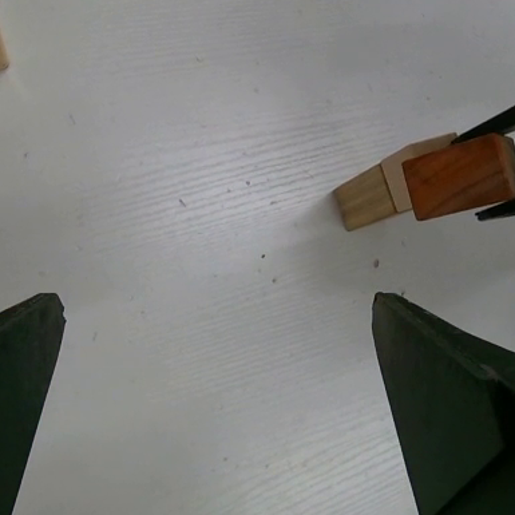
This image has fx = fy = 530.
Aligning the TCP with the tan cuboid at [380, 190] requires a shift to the right.
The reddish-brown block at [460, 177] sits 15 centimetres from the gripper's fingertips.
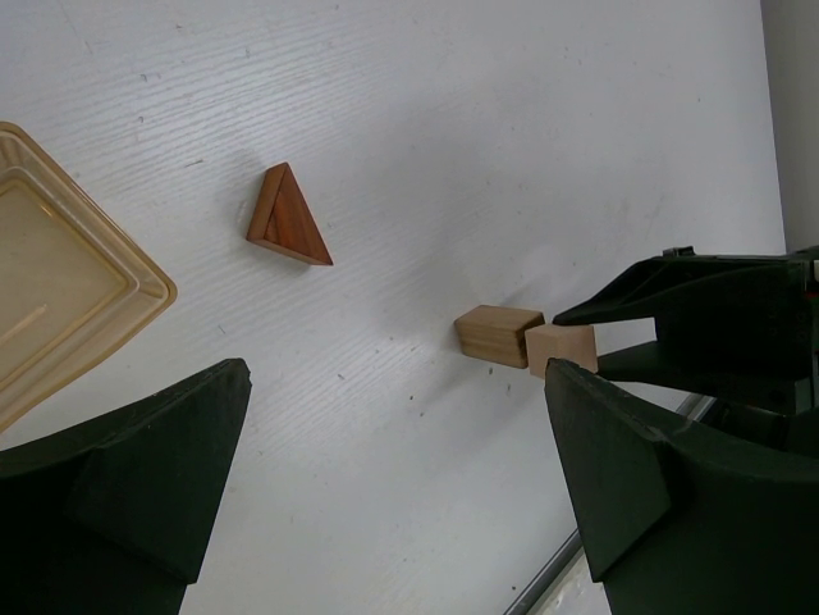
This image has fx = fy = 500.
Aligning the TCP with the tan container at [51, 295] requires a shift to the left.
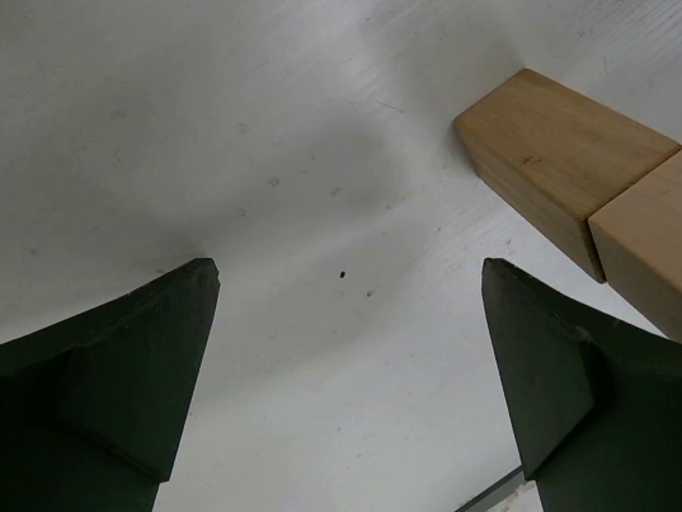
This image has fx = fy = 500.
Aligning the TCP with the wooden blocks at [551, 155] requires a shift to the right.
